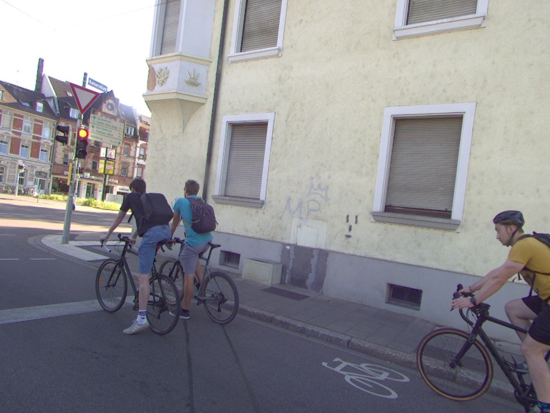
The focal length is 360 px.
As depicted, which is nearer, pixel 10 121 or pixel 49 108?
pixel 10 121

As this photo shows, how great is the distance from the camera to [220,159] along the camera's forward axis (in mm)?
8986

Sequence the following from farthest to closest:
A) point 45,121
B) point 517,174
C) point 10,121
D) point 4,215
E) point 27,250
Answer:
point 45,121
point 10,121
point 4,215
point 27,250
point 517,174

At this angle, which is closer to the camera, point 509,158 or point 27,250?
point 509,158

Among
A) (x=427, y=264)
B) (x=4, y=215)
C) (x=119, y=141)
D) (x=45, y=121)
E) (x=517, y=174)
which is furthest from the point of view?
(x=45, y=121)

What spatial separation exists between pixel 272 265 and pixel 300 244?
74cm

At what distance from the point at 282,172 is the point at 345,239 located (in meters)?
2.02

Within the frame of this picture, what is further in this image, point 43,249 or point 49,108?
point 49,108

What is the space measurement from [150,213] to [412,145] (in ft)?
15.7

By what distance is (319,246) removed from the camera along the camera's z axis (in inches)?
289

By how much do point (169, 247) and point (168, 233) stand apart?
22 cm

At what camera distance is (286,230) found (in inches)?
307

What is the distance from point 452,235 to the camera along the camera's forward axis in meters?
6.02

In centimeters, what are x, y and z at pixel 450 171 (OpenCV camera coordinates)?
(307, -59, 628)

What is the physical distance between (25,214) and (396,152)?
1854 cm

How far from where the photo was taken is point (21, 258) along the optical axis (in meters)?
7.76

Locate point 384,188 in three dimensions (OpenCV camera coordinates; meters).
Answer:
(2.05, -0.32, 6.74)

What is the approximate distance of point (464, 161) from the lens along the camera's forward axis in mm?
6009

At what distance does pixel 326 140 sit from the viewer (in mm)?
7421

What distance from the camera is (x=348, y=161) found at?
7.15 metres

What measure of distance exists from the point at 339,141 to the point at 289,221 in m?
1.90

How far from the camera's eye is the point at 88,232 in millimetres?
13818

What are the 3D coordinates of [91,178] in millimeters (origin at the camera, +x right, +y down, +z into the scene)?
(-29117, -4284, 58776)
